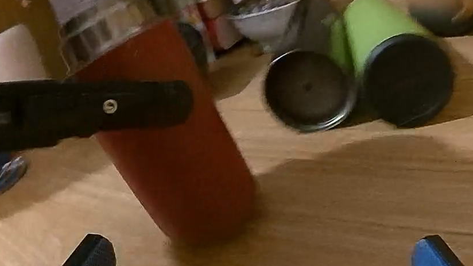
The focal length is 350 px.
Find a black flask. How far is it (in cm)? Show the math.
Location: (309, 92)
Opposite edges: (267, 72), (350, 57)
Apparent size = sqrt((350 - 267)^2 + (72 - 57)^2) = 84 px
Physical size: about 6.0 cm
Distance = focal length * physical size / apparent size = 350 * 6.0 / 84 = 25.0 cm
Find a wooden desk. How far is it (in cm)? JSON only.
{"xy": [441, 219], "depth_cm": 15.4}
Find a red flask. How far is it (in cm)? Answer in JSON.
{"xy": [177, 150], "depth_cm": 14.4}
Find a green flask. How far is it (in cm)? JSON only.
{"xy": [395, 69], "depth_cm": 20.5}
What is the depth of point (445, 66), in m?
0.197
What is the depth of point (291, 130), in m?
0.263
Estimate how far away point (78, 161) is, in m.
0.319
